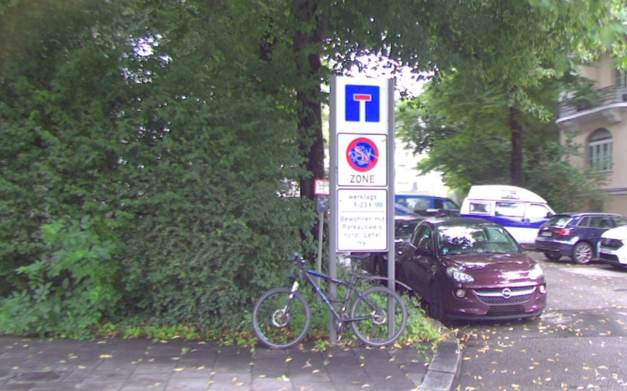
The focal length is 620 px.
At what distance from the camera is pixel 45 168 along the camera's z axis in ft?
24.5

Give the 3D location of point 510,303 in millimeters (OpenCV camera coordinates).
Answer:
(2762, 1464, 8334)

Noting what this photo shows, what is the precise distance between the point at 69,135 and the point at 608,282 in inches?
411

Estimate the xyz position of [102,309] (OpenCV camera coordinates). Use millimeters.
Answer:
(-2581, 1370, 7920)

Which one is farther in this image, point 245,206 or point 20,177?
point 20,177

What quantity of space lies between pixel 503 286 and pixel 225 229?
394cm

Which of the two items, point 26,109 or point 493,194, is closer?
point 26,109

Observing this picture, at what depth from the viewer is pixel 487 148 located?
3428 centimetres

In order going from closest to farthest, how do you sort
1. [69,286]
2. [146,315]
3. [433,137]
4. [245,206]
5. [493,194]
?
[245,206]
[146,315]
[69,286]
[493,194]
[433,137]

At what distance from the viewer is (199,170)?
7.32m

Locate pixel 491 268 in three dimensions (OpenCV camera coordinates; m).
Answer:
(2.55, 1.00, 8.55)

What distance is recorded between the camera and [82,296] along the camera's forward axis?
7.51 meters

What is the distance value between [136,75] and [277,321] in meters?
3.70

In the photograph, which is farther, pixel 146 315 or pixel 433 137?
pixel 433 137

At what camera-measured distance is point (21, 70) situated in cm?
771

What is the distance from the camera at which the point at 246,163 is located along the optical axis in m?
7.82

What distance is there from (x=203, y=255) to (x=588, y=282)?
29.1 feet

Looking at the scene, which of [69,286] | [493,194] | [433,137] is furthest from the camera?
[433,137]

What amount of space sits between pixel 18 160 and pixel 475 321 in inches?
247

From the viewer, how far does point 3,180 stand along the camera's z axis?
772 centimetres

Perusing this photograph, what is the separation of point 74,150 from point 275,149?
2351 mm

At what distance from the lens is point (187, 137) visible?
7.34 meters

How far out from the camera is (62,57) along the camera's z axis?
744 cm
